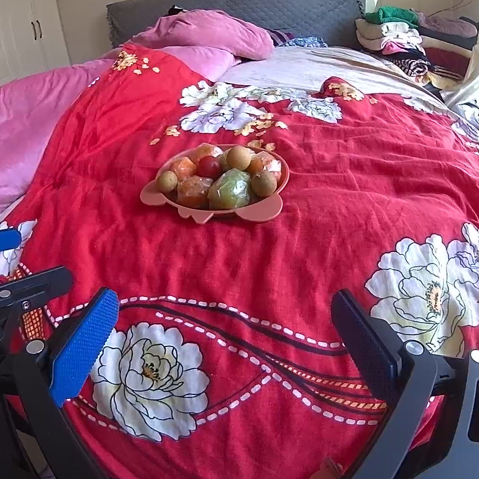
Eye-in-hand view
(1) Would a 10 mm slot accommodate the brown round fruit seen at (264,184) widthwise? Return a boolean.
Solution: false
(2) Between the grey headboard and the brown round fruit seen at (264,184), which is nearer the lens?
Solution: brown round fruit
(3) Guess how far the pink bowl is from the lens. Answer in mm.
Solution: 249
